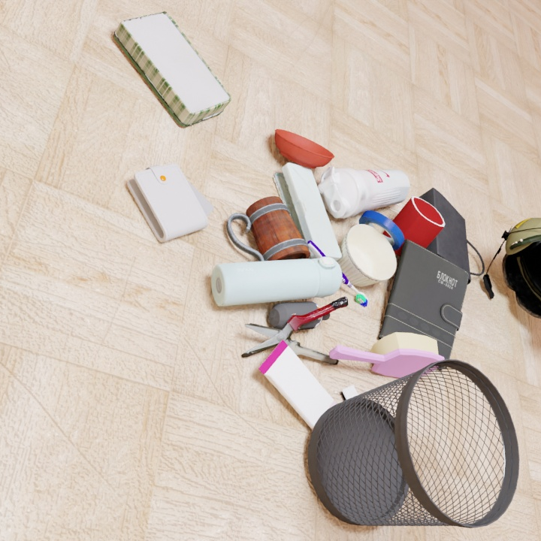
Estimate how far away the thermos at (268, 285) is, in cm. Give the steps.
Edge pixels: (210, 286), (341, 274)
Real size across the line of sight: about 20.8 cm
Size in the image = sqrt((341 - 210)^2 + (286 - 274)^2) = 132 px
Focal length: about 690 px
Distance from the camera = focal length * real size / size in the image = 690 * 20.8 / 132 = 108.7 cm
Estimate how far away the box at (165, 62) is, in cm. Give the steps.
Edge pixels: (134, 17), (211, 118)
Real size across the line of sight: about 22.1 cm
Size in the image = sqrt((211 - 134)^2 + (118 - 17)^2) = 127 px
Distance from the camera = focal length * real size / size in the image = 690 * 22.1 / 127 = 120.1 cm
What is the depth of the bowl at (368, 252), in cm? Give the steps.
Edge pixels: (364, 224), (364, 287)
Real size across the line of sight: about 11.7 cm
Size in the image = 287 - 224 = 63 px
Distance from the camera = focal length * real size / size in the image = 690 * 11.7 / 63 = 128.1 cm
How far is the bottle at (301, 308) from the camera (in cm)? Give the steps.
Edge pixels: (267, 315), (329, 315)
Real size across the line of sight: about 10.2 cm
Size in the image = 329 - 267 = 62 px
Distance from the camera = focal length * real size / size in the image = 690 * 10.2 / 62 = 113.5 cm
